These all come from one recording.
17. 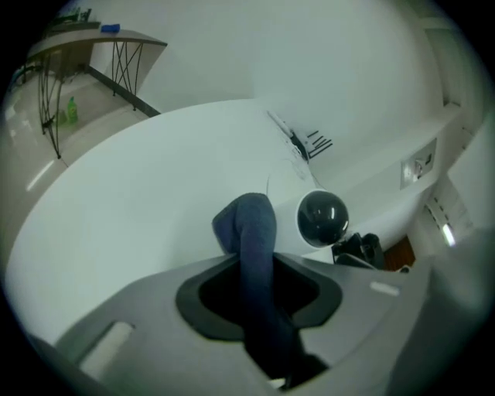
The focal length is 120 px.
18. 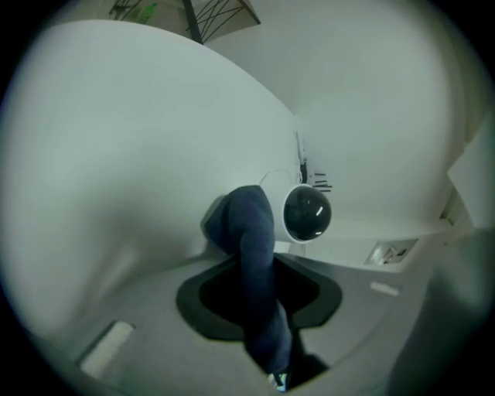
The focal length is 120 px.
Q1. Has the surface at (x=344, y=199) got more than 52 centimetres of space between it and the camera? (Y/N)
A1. Y

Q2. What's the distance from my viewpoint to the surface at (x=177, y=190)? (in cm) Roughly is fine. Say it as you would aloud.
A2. Eight centimetres

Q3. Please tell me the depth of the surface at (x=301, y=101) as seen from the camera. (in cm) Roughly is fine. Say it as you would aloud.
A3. Sixty-nine centimetres

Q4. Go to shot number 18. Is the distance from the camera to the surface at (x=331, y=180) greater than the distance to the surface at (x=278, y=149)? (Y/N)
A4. Y

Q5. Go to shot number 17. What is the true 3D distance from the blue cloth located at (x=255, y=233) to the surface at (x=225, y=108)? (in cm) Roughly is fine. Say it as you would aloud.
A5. Thirty-five centimetres

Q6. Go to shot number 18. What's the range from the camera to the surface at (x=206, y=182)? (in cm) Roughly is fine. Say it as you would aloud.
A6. Ten centimetres

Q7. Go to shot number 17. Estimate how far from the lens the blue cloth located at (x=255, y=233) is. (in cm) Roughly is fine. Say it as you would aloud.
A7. Ten centimetres

